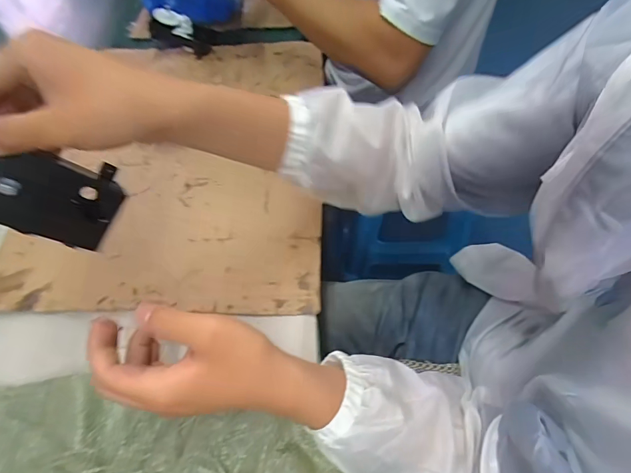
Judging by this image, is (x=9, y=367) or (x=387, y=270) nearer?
(x=9, y=367)

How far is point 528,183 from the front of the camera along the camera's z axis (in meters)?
0.319

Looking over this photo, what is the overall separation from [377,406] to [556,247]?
0.605 ft

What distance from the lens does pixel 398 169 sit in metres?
0.362

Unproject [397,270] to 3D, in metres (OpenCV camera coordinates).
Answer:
(0.246, 0.105, 1.126)

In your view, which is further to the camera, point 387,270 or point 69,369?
point 387,270

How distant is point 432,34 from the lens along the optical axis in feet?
1.673

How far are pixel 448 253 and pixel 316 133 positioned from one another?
0.867 meters

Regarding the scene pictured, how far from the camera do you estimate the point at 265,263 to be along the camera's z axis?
42.4 centimetres

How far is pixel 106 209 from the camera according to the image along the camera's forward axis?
0.325m

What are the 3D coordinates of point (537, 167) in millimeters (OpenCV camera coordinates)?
(174, -53, 303)

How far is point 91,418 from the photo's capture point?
1.029ft

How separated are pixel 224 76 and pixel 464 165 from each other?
1.465ft

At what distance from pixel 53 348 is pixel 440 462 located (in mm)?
430

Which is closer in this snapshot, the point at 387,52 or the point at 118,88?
the point at 118,88

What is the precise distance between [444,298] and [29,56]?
511mm

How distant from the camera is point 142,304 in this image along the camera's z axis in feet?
1.299

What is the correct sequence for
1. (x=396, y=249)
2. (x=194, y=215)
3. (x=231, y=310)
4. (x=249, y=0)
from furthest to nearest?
(x=396, y=249)
(x=249, y=0)
(x=194, y=215)
(x=231, y=310)

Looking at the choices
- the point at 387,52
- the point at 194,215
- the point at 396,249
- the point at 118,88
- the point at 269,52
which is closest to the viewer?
the point at 118,88

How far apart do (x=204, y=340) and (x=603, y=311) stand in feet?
0.946

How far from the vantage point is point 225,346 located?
25.3 centimetres

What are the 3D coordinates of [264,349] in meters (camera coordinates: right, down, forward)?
(-0.037, 0.083, 0.267)

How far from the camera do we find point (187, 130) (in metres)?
0.290
